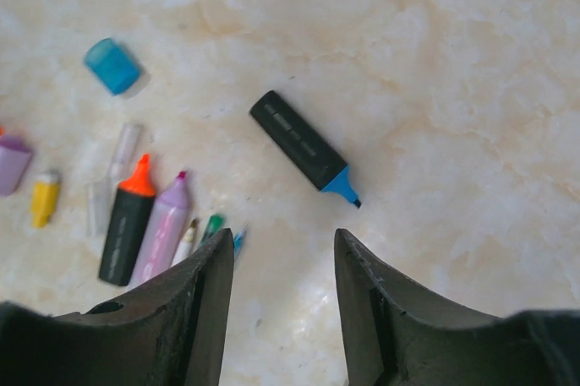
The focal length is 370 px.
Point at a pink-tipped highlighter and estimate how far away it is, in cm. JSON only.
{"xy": [171, 210], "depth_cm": 25.6}
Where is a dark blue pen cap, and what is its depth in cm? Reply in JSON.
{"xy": [111, 62], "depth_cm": 25.1}
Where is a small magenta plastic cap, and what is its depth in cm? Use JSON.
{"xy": [8, 154], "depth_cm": 25.7}
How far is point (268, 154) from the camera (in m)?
0.26
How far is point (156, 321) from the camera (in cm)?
6.2
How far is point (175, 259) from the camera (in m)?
0.27
